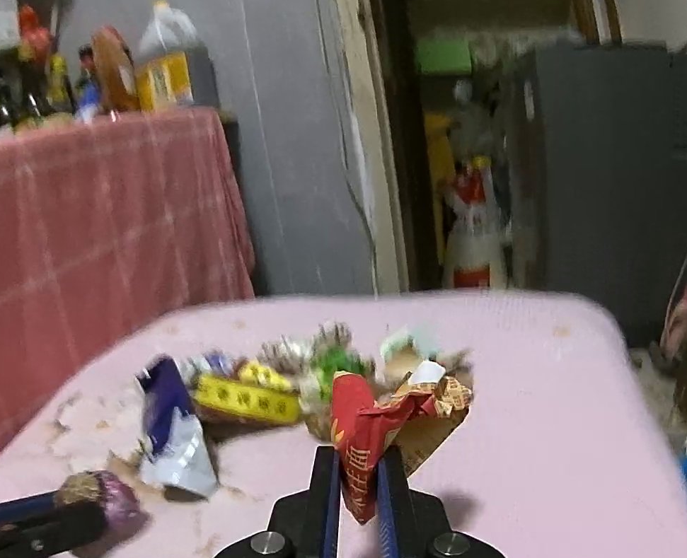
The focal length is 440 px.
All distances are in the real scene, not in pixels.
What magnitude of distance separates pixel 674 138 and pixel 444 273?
3.313ft

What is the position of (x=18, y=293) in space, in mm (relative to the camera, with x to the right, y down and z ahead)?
(-297, 0, 318)

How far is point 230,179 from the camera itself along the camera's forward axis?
0.691 meters

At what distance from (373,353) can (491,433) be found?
0.122 metres

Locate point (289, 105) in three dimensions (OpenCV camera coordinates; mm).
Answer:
(-93, -302, 707)

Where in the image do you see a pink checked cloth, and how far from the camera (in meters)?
(37, 271), 0.340 meters

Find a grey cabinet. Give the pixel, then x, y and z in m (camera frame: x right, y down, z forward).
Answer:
(602, 173), at (0.629, -0.284, 0.916)

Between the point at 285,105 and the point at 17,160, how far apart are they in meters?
0.479

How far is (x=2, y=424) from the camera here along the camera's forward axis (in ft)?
0.939

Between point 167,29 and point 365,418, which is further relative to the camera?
point 167,29

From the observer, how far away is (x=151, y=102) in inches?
26.16

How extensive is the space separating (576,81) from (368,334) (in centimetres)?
91.2

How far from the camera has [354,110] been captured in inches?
27.24

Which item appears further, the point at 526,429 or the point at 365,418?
the point at 526,429

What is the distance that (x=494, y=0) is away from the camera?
1.556 meters

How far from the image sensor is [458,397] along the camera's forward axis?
0.123m

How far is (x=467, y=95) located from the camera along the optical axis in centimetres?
151.1

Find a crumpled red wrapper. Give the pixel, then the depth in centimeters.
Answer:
(364, 433), 11.1 centimeters

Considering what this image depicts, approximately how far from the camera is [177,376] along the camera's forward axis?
22.3 centimetres

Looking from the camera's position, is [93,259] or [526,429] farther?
[93,259]
